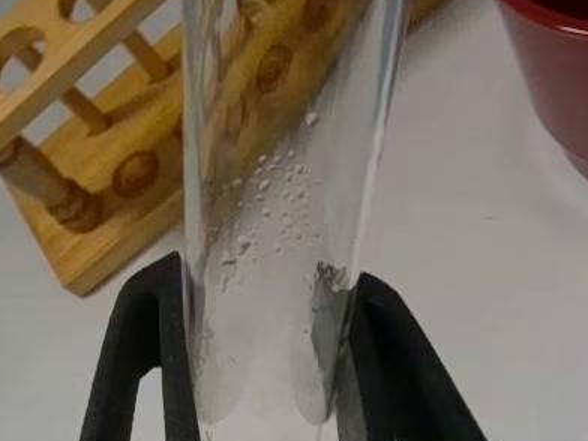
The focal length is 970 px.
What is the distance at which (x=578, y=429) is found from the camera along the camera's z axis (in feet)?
0.864

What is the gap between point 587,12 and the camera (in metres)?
0.285

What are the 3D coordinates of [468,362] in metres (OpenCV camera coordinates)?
(0.049, 0.041, 0.283)

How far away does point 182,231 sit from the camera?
33.6 centimetres

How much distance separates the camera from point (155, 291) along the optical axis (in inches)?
4.77

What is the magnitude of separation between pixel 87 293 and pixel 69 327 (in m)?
0.014

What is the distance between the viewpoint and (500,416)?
0.272 m

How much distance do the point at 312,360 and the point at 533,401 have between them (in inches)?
6.68

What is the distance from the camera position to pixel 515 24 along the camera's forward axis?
22.9cm

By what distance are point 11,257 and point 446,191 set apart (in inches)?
6.73

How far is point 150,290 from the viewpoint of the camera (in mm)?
121

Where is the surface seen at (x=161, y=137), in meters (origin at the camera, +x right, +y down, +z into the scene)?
(-0.048, -0.029, 0.349)

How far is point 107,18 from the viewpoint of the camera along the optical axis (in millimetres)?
276

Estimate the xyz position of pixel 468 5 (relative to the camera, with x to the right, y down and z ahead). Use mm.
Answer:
(57, -71, 340)

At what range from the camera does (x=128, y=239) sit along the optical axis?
0.339 metres
